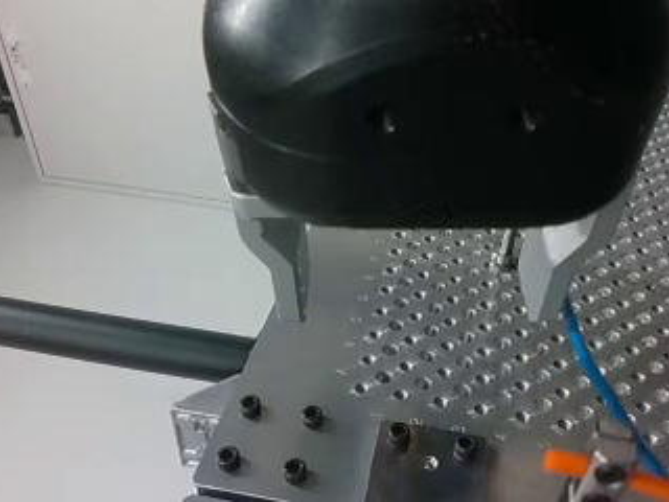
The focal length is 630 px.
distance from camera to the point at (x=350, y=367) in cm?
Close to 33.0cm.
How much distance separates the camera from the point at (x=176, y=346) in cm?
The depth is 38.1cm.
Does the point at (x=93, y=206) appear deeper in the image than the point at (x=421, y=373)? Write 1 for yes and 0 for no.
1
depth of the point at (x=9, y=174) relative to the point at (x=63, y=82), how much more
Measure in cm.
I'd say 24.2cm.
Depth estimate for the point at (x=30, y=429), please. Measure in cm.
Roughly 116.3cm from the viewpoint.
